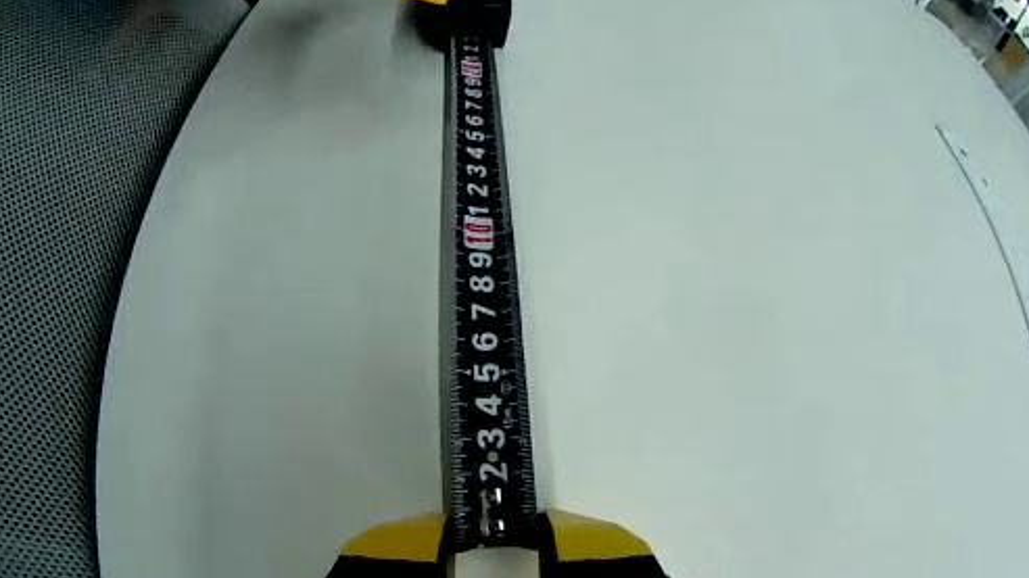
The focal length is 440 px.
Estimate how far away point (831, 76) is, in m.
0.218
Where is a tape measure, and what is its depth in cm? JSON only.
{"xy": [489, 432], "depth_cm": 12.4}
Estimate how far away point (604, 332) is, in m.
0.150
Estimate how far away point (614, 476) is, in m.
0.131
